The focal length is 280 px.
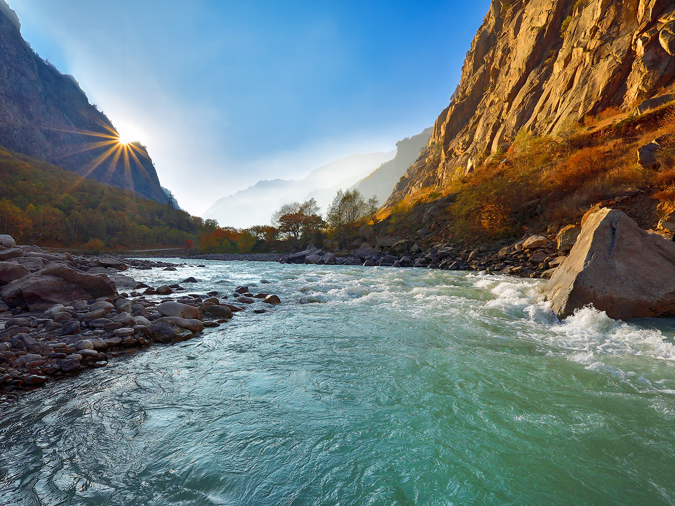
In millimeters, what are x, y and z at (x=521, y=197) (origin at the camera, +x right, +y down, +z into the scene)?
(15976, -4777, 23326)

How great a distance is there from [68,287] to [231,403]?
8.55 m

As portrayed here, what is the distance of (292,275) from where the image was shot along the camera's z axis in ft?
65.6

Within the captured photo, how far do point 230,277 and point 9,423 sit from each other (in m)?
16.2

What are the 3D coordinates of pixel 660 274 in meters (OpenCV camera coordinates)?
(8.84, 0.60, 7.24)

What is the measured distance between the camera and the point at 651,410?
3488 mm

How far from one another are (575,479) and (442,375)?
225cm

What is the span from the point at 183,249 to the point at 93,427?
75.6m

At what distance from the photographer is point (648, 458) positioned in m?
2.73

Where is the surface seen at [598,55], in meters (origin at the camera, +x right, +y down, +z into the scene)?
(28.82, -21.71, 29.42)

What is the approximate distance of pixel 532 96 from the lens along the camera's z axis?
40.6 meters

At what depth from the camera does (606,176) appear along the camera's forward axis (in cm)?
1802

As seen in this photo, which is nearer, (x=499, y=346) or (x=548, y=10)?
(x=499, y=346)

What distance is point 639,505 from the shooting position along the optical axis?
2.24m

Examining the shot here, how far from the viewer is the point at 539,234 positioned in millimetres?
19071

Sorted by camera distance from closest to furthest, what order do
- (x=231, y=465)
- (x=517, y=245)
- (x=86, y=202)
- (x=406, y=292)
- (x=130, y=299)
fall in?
(x=231, y=465) → (x=130, y=299) → (x=406, y=292) → (x=517, y=245) → (x=86, y=202)

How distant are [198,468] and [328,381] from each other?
7.23 ft

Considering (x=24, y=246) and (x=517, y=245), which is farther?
(x=24, y=246)

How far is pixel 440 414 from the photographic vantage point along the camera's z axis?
3670 millimetres

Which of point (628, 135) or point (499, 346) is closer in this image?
point (499, 346)

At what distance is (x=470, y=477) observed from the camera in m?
2.66

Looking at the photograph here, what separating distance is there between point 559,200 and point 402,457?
2518cm

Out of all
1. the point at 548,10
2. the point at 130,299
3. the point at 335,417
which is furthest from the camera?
the point at 548,10
